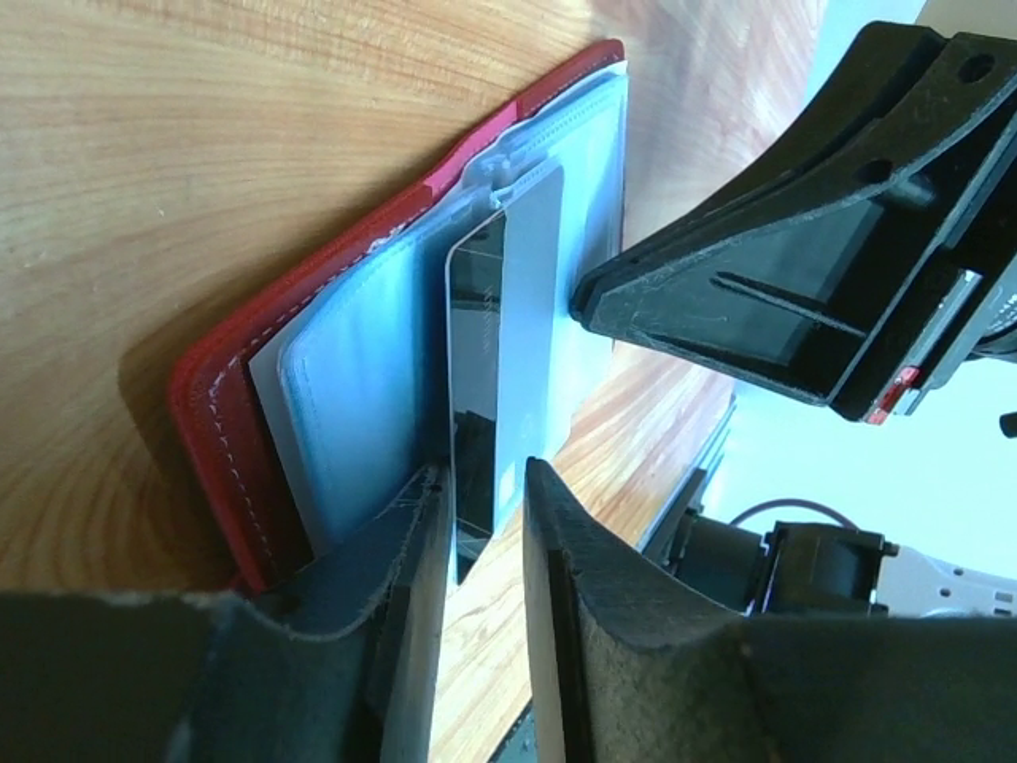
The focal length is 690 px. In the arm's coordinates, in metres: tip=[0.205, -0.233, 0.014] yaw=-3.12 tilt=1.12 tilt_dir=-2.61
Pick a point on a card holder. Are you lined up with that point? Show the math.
Card holder: pixel (212, 393)
Going straight down, the gripper lands at: (482, 468)
Offset right in the image ≈ -0.058 m
Offset up in the image ≈ 0.039 m
Image right, in the arm's axes = (cos(yaw), sin(yaw)) = (cos(-3.12), sin(-3.12)) = (-1.000, -0.022)
Image up, in the arm's axes = (-sin(yaw), cos(yaw)) = (0.022, -1.000)
Move = offset right × image right + offset up × image up = -0.058 × (-1.000, -0.022) + 0.039 × (0.022, -1.000) = (0.059, -0.038) m
New position = tip + move = (0.205, -0.233) + (0.059, -0.038) = (0.264, -0.271) m
Distance to move = √(0.059² + (-0.038)²) = 0.070 m
Lined up (within 0.02 m)? 0.070 ≥ 0.02, so no
